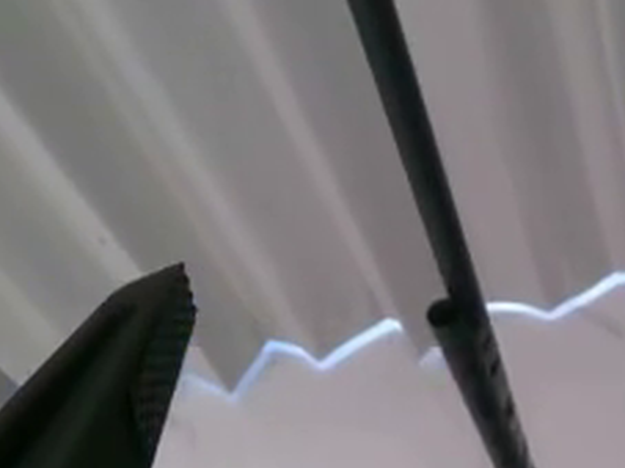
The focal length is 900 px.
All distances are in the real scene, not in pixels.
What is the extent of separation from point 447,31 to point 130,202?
521 millimetres

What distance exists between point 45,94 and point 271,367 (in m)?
0.59

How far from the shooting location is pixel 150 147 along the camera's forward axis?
1.29 metres

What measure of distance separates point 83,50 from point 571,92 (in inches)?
24.41

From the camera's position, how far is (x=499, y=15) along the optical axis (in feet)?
3.58

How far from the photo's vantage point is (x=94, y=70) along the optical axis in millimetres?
1210

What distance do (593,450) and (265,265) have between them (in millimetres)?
569

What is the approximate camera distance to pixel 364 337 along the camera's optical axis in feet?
4.99

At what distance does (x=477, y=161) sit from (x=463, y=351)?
76.7cm

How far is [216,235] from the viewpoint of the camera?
1.40 meters

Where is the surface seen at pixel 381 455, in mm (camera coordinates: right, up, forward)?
(108, -345, 1369)

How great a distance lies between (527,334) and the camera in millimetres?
1420

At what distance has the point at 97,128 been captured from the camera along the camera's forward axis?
1.26 metres

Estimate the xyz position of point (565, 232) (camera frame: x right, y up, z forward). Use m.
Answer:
(0.380, 0.003, 1.310)

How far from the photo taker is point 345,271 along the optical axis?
1.44 metres

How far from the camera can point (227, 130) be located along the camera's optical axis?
4.123 ft

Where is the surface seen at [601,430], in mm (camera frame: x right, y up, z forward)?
(427, -291, 1262)
